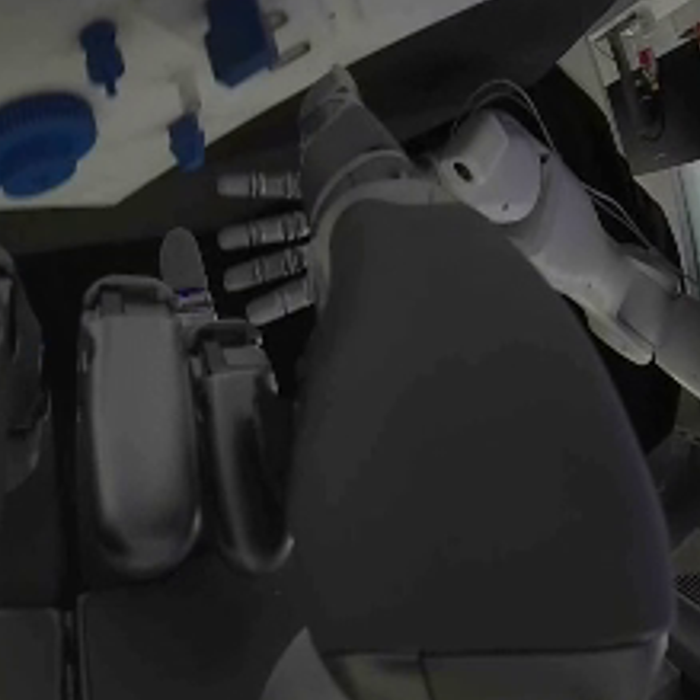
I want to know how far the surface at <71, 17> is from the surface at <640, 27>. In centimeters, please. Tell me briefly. The surface at <71, 17> and the surface at <640, 27> sit about 146.7 cm from each other.
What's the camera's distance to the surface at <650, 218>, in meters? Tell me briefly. Measured from the camera, the surface at <650, 218> is 1.065 m away.
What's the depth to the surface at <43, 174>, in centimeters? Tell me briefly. In camera coordinates, the surface at <43, 174> has a depth of 15.6 cm.
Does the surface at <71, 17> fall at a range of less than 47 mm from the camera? No
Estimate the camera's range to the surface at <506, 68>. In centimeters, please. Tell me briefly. Relative to the camera, the surface at <506, 68> sits at a depth of 43.5 cm.
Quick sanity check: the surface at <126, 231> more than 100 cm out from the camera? No
